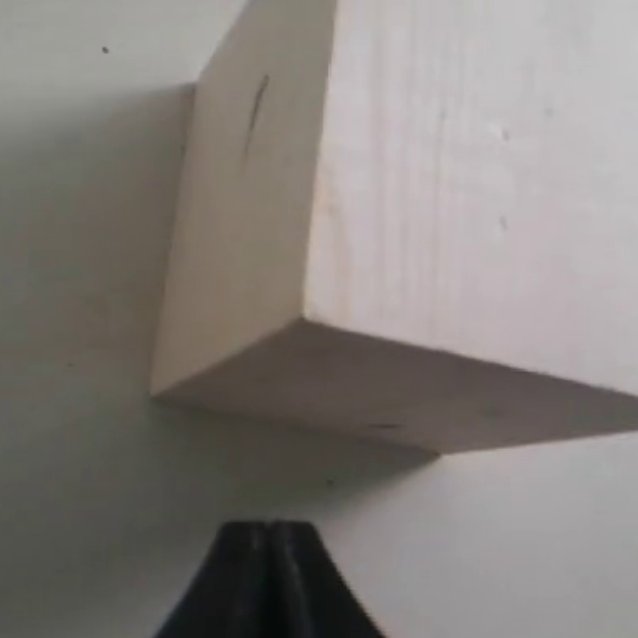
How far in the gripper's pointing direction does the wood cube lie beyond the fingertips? 18 mm
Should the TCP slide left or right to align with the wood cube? right
